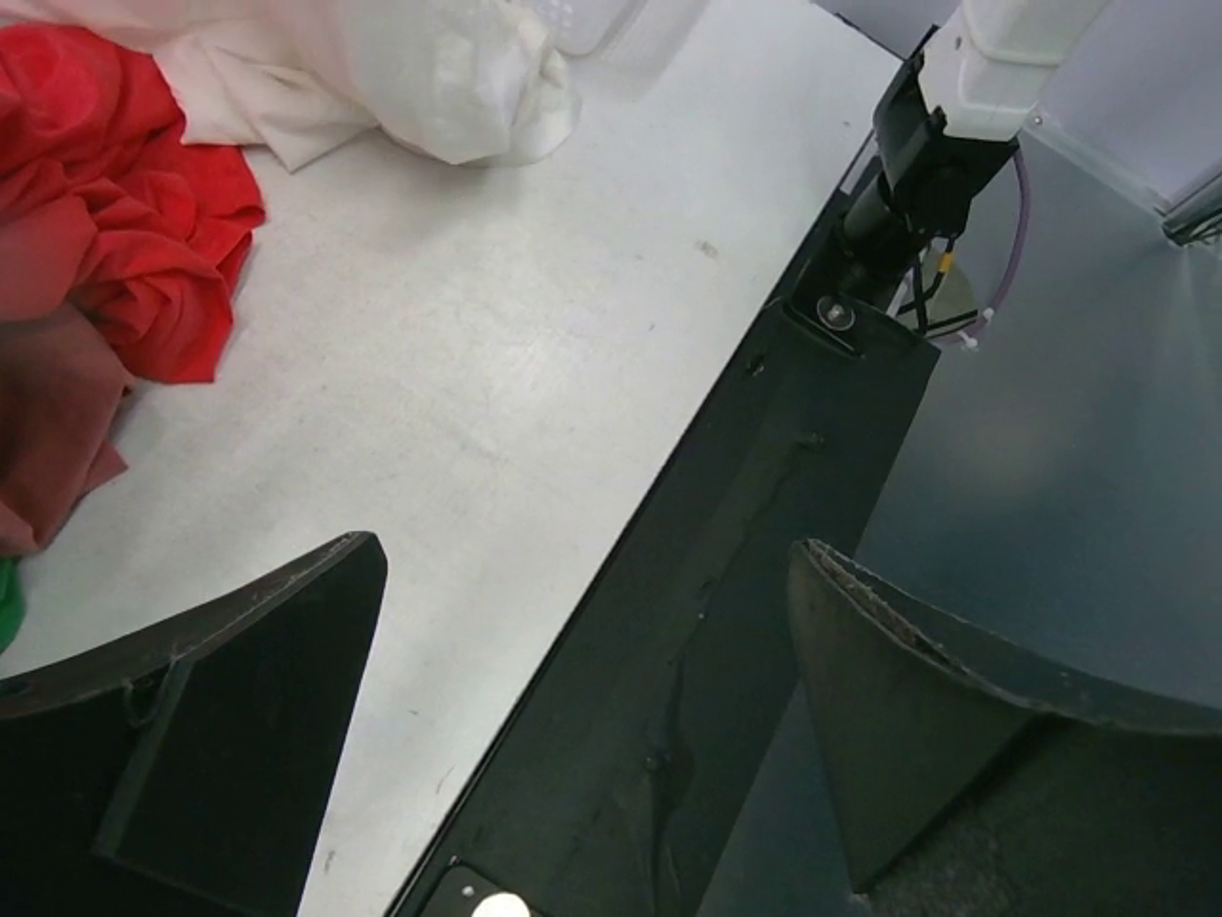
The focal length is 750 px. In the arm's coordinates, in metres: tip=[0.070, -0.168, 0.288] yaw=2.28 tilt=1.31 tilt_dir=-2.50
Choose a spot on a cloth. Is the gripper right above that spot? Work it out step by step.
Cloth: pixel (125, 220)
Going straight down, the gripper lands at: (465, 704)
Offset right in the picture ≈ -0.200 m
Offset up in the picture ≈ 0.222 m
Picture right, in the arm's axes = (cos(yaw), sin(yaw)) = (cos(2.28), sin(2.28)) = (-0.651, 0.759)
Picture up, in the arm's axes = (-sin(yaw), cos(yaw)) = (-0.759, -0.651)
Move = offset right * picture right + offset up * picture up = -0.200 * (-0.651, 0.759) + 0.222 * (-0.759, -0.651) = (-0.038, -0.296) m
Goal = tip + move = (0.070, -0.168) + (-0.038, -0.296) = (0.032, -0.464) m
Length of the move = sqrt((-0.038)^2 + (-0.296)^2) = 0.298 m
Lined up (within 0.02 m)? 0.298 >= 0.02, so no
